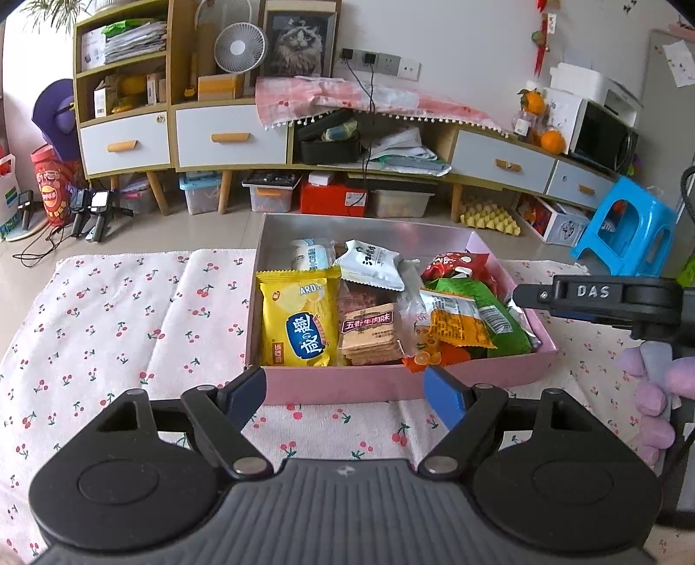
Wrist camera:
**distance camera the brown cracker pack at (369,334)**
Approximately 0.204 m.

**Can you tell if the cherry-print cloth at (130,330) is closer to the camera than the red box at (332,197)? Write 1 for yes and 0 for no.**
1

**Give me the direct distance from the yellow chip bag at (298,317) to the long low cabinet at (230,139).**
My estimate is 0.878 m.

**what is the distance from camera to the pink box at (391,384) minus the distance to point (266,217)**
Looks like -0.107 m.

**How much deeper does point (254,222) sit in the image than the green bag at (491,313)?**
0.800 m more distance.

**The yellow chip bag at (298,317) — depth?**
0.221 m, roughly.

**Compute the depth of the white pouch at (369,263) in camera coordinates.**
The depth is 0.284 m.

